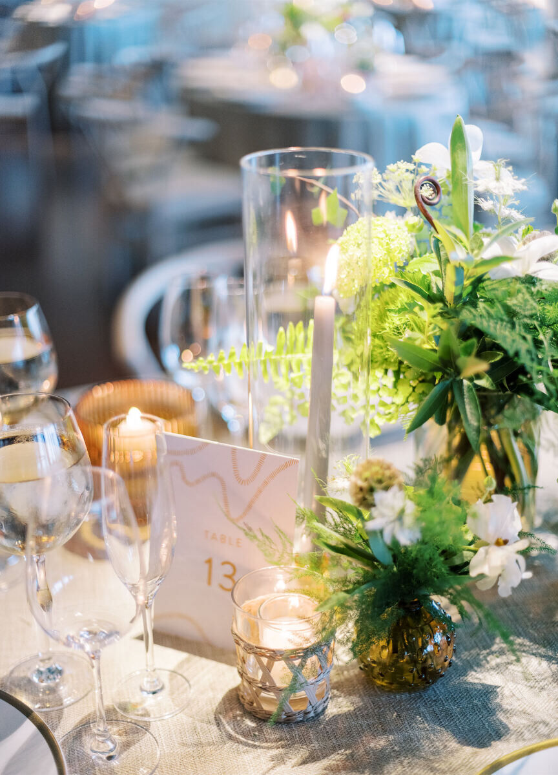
Q1. Judging by the image, how wide do you think the glass hurricane vase at x=309, y=303 is? Answer in centimetres. Roughly is fine.
A1. 9 cm or so.

Q2. Between the floral arrangement at x=414, y=549 and the glass votive with candle at x=282, y=644, what's the distance? Answer in centimetres. Roughly is fine.
A2. My estimate is 12 cm.

Q3. How far away from the viewer does the wine glass at x=159, y=545 sit? Answer in centimetres. Roughly is fine.
A3. Maybe 77 cm.

